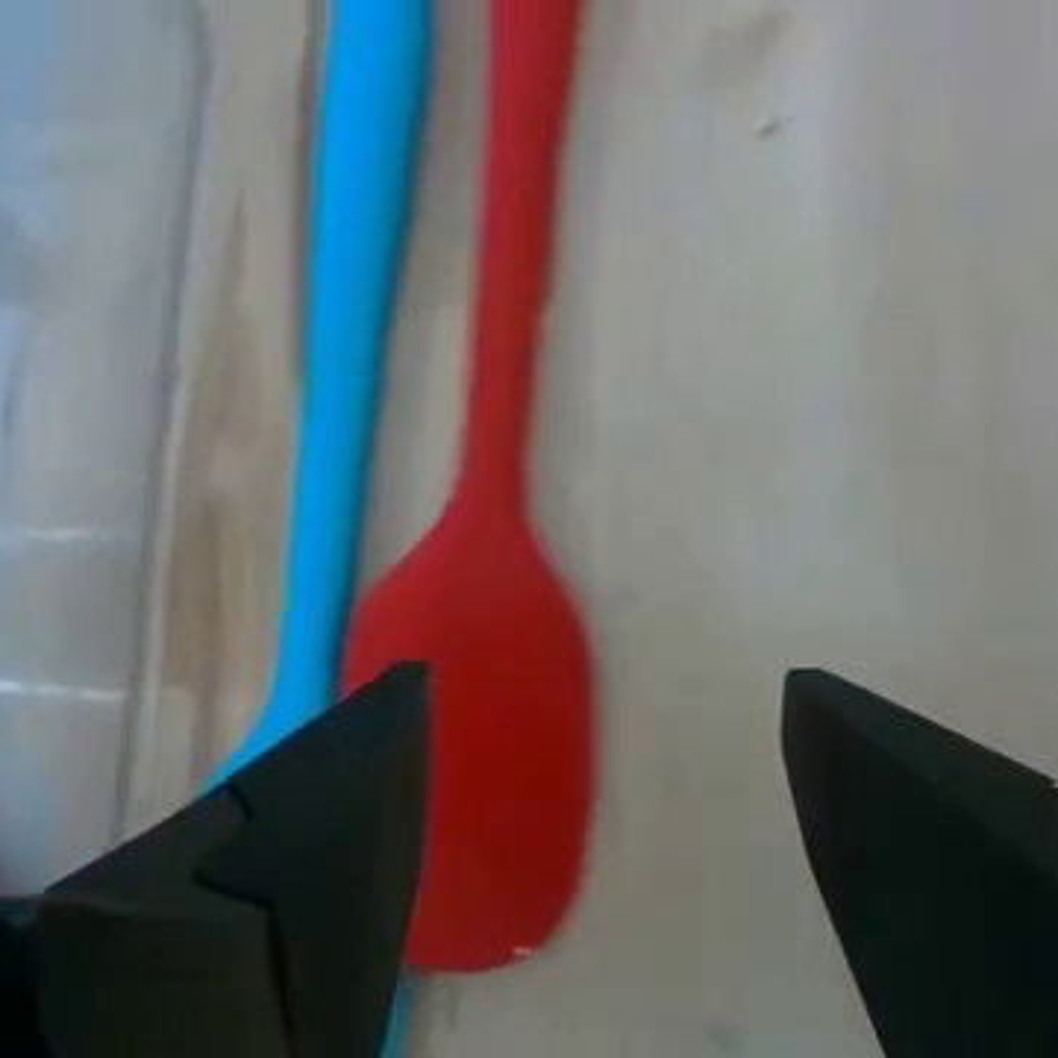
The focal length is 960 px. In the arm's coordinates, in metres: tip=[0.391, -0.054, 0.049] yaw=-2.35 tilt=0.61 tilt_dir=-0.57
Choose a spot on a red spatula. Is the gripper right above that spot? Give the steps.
Red spatula: pixel (492, 706)
Spot straight below the gripper: (626, 724)
Offset right in the image ≈ -0.021 m
Offset up in the image ≈ 0.003 m
Image right, in the arm's axes = (cos(yaw), sin(yaw)) = (cos(-2.35), sin(-2.35)) = (-0.703, -0.711)
Image up, in the arm's axes = (-sin(yaw), cos(yaw)) = (0.711, -0.703)
Move = offset right · image right + offset up · image up = -0.021 · (-0.703, -0.711) + 0.003 · (0.711, -0.703) = (0.017, 0.013) m
Goal = tip + move = (0.391, -0.054) + (0.017, 0.013) = (0.408, -0.041) m
Length of the move = √(0.017² + 0.013²) = 0.021 m
Lined up (within 0.02 m)? 0.021 ≥ 0.02, so no
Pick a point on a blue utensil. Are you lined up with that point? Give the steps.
Blue utensil: pixel (345, 383)
Spot straight below the gripper: (626, 724)
Offset right in the image ≈ -0.044 m
Offset up in the image ≈ 0.056 m
Image right, in the arm's axes = (cos(yaw), sin(yaw)) = (cos(-2.35), sin(-2.35)) = (-0.703, -0.711)
Image up, in the arm's axes = (-sin(yaw), cos(yaw)) = (0.711, -0.703)
Move = offset right · image right + offset up · image up = -0.044 · (-0.703, -0.711) + 0.056 · (0.711, -0.703) = (0.071, -0.008) m
Goal = tip + move = (0.391, -0.054) + (0.071, -0.008) = (0.462, -0.062) m
Length of the move = √(0.071² + (-0.008)²) = 0.071 m
Lined up (within 0.02 m)? 0.071 ≥ 0.02, so no
